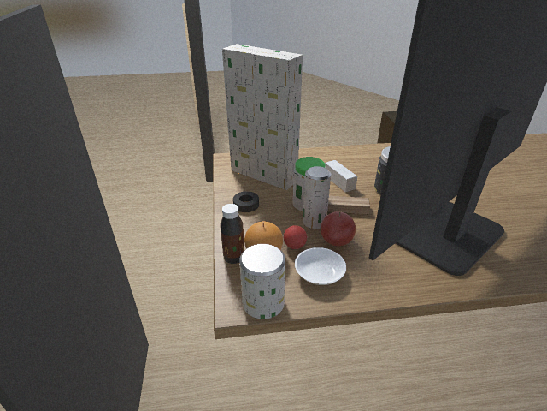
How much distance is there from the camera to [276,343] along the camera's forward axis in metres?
1.62

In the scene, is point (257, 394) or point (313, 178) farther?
point (257, 394)

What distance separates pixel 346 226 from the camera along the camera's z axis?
0.76m

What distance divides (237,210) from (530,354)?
156.1cm

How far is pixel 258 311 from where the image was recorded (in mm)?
629

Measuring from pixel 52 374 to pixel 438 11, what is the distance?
36.93 inches

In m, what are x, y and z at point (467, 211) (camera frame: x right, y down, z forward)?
(0.386, 0.013, 0.753)

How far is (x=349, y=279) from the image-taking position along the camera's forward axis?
718mm

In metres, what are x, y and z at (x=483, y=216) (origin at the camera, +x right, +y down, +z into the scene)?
(0.486, 0.025, 0.880)

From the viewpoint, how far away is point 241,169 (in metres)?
1.03

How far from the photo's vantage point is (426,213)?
67.0 cm

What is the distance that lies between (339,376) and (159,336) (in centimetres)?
78.0

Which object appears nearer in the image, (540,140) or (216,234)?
(216,234)

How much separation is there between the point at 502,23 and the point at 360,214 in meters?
0.46

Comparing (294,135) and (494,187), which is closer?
(294,135)

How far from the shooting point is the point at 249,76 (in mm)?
863

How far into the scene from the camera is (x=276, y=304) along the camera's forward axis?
629 mm
